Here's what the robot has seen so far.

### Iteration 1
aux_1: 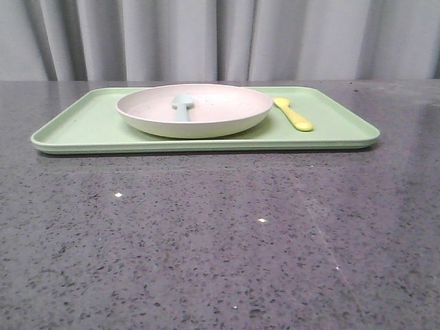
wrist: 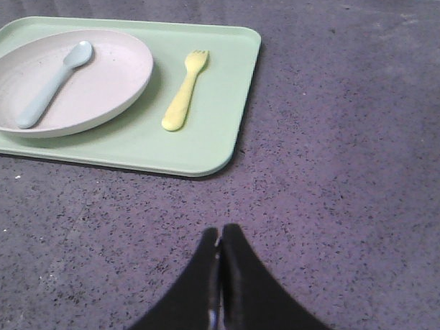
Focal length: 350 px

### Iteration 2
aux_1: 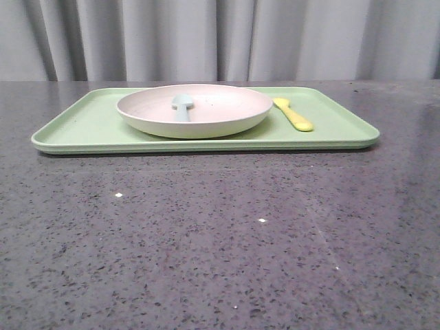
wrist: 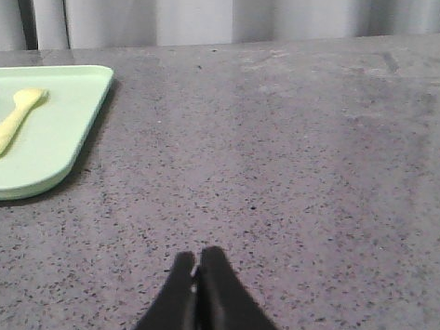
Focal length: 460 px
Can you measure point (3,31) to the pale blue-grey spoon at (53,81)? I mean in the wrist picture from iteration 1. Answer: 18.8 centimetres
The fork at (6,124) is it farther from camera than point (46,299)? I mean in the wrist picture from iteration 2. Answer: yes
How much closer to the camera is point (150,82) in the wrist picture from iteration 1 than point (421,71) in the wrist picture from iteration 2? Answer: 8.6 centimetres
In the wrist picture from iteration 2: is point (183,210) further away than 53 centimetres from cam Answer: no
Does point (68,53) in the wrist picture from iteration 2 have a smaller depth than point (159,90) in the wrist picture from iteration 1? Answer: no
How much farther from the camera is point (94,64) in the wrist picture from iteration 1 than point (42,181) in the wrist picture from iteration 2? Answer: 16.5 centimetres
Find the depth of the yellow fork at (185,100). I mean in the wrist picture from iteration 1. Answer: 39.1 centimetres
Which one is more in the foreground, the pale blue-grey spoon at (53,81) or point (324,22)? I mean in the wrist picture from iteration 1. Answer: the pale blue-grey spoon at (53,81)
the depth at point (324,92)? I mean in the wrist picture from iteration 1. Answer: 39.6 centimetres
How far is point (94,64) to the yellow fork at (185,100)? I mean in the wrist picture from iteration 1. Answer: 14.5 centimetres
